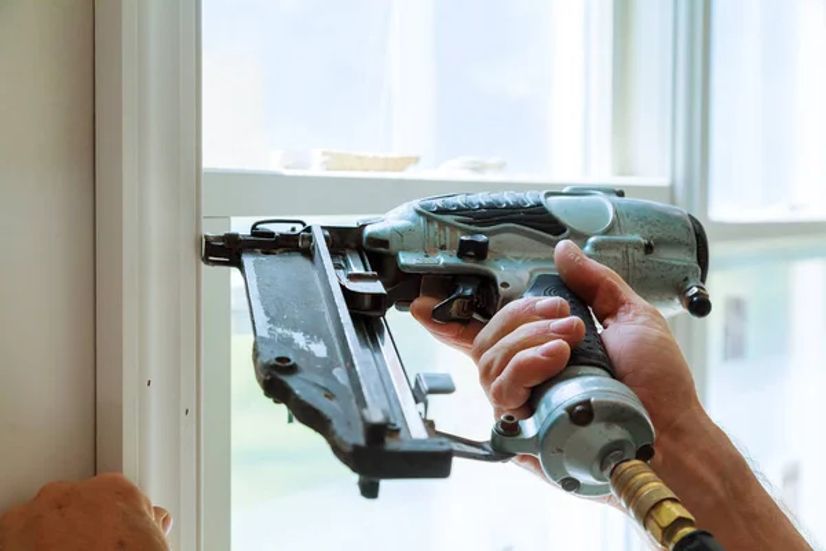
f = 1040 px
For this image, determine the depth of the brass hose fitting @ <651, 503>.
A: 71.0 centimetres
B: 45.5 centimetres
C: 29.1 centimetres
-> B
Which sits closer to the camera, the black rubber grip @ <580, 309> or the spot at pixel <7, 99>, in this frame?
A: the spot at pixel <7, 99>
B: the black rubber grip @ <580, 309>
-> A
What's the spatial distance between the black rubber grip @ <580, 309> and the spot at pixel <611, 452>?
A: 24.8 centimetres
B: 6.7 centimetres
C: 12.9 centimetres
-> C
